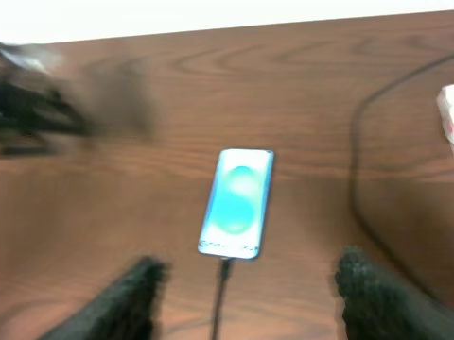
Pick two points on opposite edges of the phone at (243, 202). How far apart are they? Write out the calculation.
Physical span ≈ 7.8 cm
Opposite edges: (210, 197), (265, 206)
Span in the image = √((265 − 210)² + (206 − 197)²) = 56 px
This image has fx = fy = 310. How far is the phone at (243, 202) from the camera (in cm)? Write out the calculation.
Distance = focal length × physical span ÷ span in the image = 310 × 7.8 ÷ 56 = 43.2 cm
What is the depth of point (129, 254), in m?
0.407
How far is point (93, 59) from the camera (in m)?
0.651
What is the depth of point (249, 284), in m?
0.360
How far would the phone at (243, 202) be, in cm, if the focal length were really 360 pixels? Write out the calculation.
Distance = focal length × physical span ÷ span in the image = 360 × 7.8 ÷ 56 = 50.1 cm
